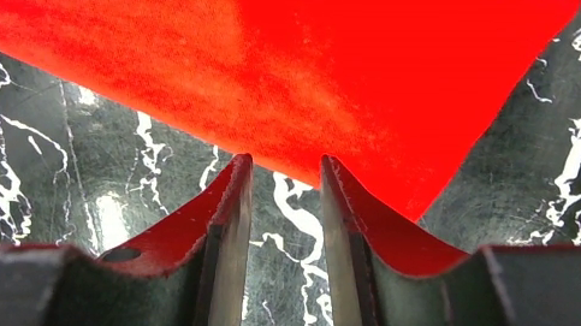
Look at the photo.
Is the red cloth @ (221,0) within 42 millimeters of the gripper's line of approach?
Options: No | Yes
Answer:
Yes
Along the direction of approach, how far does the red cloth @ (221,0) lie ahead of the tips?
Options: 71 millimeters | 122 millimeters | 42 millimeters | 25 millimeters
Answer:
71 millimeters
